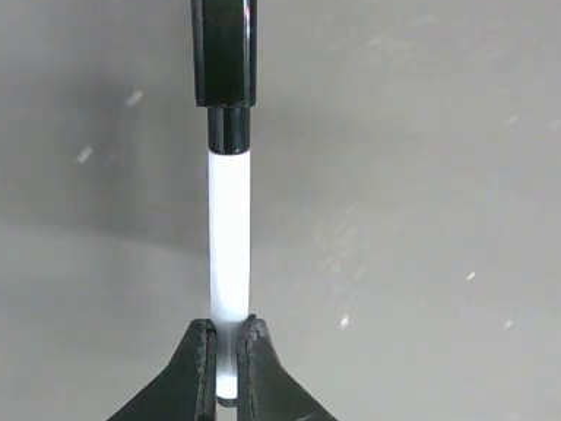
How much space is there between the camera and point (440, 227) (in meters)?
0.17

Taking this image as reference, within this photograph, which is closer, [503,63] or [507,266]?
[503,63]

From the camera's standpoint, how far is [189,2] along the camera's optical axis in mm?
140

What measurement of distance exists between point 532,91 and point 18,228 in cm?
14.6

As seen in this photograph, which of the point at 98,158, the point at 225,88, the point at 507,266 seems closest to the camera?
the point at 225,88

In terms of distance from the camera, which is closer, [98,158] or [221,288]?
[221,288]

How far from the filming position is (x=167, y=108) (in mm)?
150

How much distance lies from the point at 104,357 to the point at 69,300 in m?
0.02

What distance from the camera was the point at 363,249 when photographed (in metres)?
0.17

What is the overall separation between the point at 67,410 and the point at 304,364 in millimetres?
85

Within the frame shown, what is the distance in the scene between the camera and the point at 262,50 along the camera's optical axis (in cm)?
14.6

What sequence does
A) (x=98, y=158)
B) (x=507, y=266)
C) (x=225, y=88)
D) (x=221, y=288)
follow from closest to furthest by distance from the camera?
(x=225, y=88) < (x=221, y=288) < (x=98, y=158) < (x=507, y=266)

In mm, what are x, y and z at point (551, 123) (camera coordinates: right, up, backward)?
(71, 22, -159)

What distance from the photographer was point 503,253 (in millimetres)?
174

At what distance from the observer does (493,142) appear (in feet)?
0.53

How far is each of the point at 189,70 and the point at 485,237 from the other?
9.7cm

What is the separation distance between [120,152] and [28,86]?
1.13 inches

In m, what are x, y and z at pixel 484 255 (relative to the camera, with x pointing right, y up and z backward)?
(0.060, -0.014, -0.174)

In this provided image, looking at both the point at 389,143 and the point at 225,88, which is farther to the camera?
the point at 389,143

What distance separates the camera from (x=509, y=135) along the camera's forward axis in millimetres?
160

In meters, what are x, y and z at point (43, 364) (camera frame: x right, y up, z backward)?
(-0.080, -0.052, -0.181)

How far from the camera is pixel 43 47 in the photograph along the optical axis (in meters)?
0.14
